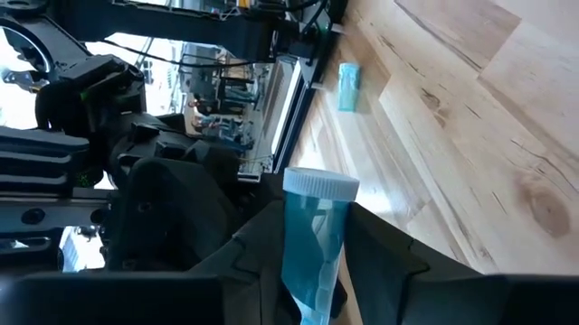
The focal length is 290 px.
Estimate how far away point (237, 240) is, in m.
0.073
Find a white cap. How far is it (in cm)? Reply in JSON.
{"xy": [321, 184], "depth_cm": 9.4}
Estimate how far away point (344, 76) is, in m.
0.387
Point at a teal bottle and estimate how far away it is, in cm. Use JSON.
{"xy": [317, 236], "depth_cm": 9.8}
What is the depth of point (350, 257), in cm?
9.2
